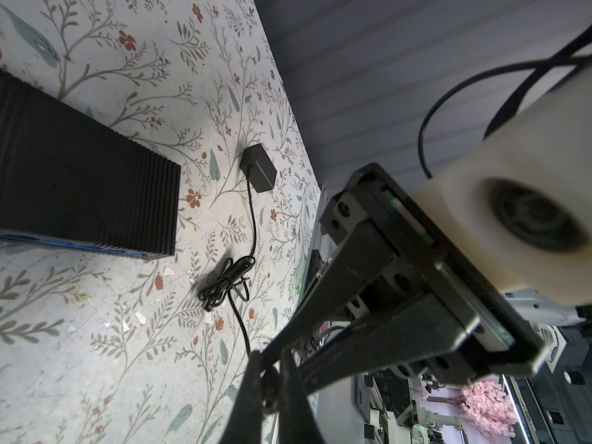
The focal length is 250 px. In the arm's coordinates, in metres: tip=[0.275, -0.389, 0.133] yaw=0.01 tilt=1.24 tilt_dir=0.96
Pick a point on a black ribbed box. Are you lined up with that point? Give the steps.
Black ribbed box: at (24, 171)
Spot straight below the gripper: (98, 357)
Error right in the image ≈ -0.065 m
Error up in the image ≈ 0.073 m
Image right, in the arm's axes = (cos(yaw), sin(yaw)) = (cos(0.01), sin(0.01)) = (1.000, 0.010)
Image up, in the arm's axes = (-sin(yaw), cos(yaw)) = (-0.010, 1.000)
Move = error right * image right + error up * image up = -0.065 * (1.000, 0.010) + 0.073 * (-0.010, 1.000) = (-0.066, 0.072) m
New position = tip + move = (0.275, -0.389) + (-0.066, 0.072) = (0.209, -0.317) m
Distance to move = sqrt((-0.066)^2 + 0.072^2) = 0.098 m
Lined up (within 0.02 m)? 0.098 >= 0.02, so no
